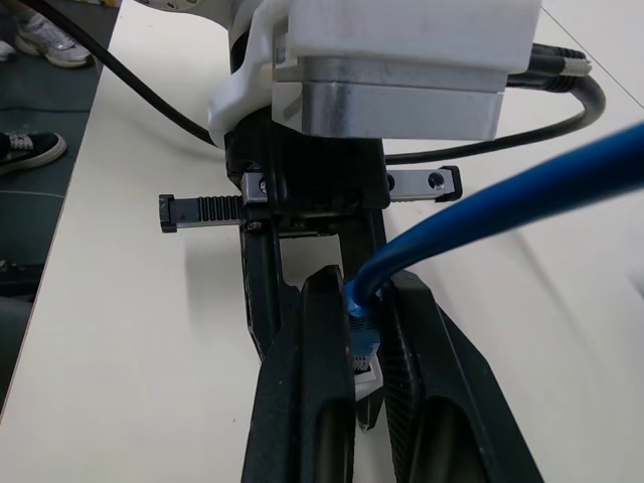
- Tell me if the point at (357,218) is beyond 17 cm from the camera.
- Nope.
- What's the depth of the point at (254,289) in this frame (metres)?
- About 0.120 m.
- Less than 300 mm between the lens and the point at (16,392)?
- Yep.
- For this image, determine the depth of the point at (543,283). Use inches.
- About 7.9 in.
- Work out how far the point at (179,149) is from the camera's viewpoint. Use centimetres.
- About 20.5 cm.
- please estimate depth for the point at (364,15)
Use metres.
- About 0.061 m.
